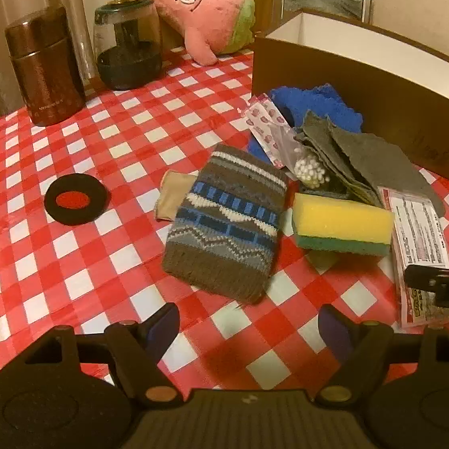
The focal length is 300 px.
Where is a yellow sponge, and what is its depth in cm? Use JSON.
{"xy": [325, 224], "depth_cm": 20.4}
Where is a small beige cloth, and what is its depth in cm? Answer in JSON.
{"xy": [177, 184], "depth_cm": 28.4}
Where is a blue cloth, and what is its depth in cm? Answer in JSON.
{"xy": [323, 99], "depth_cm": 31.0}
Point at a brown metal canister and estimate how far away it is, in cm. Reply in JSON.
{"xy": [39, 40], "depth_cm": 27.8}
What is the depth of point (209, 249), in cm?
24.3
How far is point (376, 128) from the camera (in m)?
0.36
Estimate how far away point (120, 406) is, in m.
0.05
